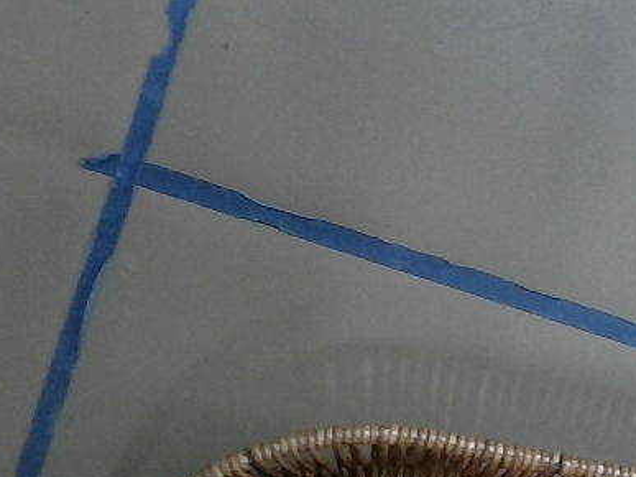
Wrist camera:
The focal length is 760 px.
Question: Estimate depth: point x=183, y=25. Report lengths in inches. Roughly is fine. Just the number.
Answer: 12

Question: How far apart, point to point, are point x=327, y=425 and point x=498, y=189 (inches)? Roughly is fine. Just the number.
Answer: 5

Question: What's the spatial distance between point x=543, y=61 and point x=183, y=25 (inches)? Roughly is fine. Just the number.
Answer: 6

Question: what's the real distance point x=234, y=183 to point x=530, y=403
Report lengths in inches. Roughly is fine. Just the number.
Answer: 6

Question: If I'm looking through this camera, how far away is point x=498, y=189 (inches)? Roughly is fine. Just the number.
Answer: 12

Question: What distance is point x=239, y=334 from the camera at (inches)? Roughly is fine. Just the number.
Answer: 12

